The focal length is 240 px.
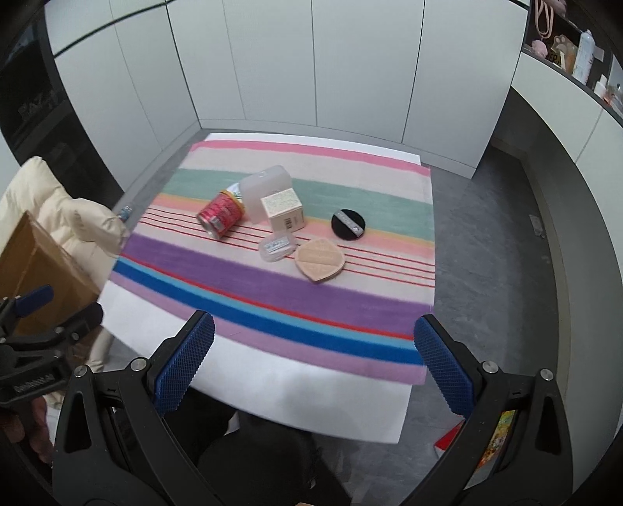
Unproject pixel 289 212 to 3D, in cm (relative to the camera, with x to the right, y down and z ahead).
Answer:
(-3.3, -4.7, 33.9)

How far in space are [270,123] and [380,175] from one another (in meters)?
1.111

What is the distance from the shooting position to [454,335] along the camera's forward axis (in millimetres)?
702

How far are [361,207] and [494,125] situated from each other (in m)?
0.996

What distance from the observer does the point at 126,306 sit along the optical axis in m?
0.311

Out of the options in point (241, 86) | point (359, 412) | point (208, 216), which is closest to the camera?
point (359, 412)

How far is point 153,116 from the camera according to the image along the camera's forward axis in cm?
104.4

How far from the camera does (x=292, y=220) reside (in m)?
0.355

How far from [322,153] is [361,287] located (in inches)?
12.00

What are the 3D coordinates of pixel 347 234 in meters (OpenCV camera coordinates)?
(0.053, -0.016, 0.362)

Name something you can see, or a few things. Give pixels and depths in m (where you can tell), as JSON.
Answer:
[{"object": "beige puff", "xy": [319, 260], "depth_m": 0.330}, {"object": "red can", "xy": [221, 214], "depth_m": 0.344}, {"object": "small clear case", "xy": [277, 246]}, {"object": "striped cloth", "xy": [280, 284], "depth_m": 0.331}, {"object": "black round compact", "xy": [349, 224], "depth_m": 0.363}, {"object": "cream padded chair", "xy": [70, 218]}]

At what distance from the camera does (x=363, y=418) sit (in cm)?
23.0

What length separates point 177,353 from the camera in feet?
0.239

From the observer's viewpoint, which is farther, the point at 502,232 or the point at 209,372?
the point at 502,232

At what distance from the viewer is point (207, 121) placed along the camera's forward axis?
4.627 ft

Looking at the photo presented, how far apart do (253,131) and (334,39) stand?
0.798 m

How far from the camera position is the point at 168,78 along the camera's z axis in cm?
100.1
